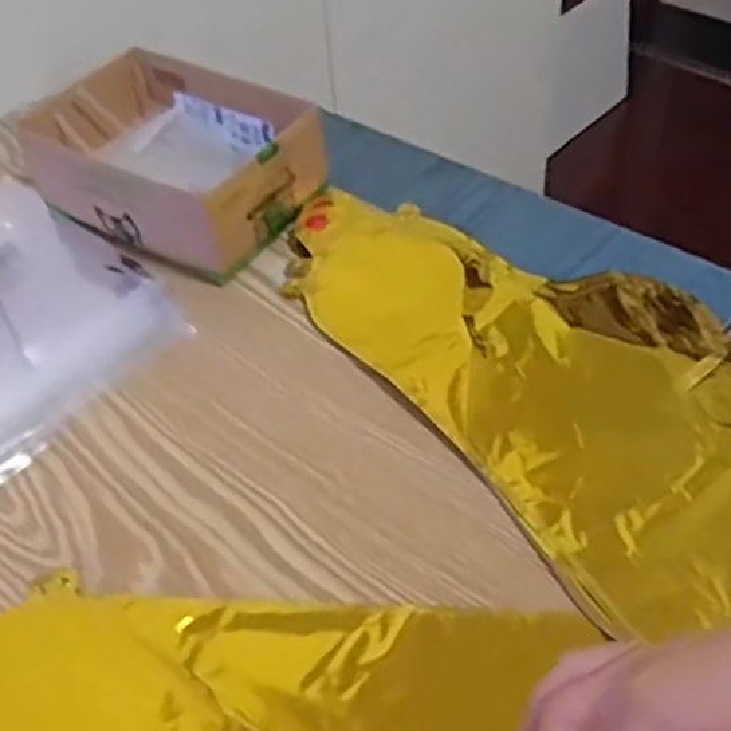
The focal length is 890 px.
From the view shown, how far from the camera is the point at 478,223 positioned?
67.2 centimetres

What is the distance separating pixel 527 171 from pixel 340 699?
129.9cm

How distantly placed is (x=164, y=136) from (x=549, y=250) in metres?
0.298

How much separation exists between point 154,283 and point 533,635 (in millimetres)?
344

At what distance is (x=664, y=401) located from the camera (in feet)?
1.630

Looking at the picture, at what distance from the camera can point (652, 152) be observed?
2043 millimetres

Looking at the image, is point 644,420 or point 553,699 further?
point 644,420

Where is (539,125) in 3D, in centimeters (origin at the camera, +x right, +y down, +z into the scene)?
(29.9, -41.2, 155.0)

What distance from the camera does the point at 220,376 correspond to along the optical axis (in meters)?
0.536

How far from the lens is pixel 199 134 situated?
26.32 inches

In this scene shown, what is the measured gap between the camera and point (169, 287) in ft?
1.956

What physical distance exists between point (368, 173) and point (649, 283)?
24.5cm

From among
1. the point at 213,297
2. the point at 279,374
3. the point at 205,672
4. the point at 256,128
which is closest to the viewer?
the point at 205,672

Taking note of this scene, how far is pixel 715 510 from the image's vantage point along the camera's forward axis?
17.03 inches

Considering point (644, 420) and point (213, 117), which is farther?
point (213, 117)

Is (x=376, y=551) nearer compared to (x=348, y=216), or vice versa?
(x=376, y=551)

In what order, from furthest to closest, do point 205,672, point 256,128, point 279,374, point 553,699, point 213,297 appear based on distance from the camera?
point 256,128
point 213,297
point 279,374
point 205,672
point 553,699

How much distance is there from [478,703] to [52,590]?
0.215 m

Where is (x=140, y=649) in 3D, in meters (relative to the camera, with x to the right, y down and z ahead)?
(-0.106, 0.133, 0.411)

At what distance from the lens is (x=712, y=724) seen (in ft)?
0.958

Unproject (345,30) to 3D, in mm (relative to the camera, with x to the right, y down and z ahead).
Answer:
(-34, -553, 1489)

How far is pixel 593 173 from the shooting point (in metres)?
2.087

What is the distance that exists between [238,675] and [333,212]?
33.6cm
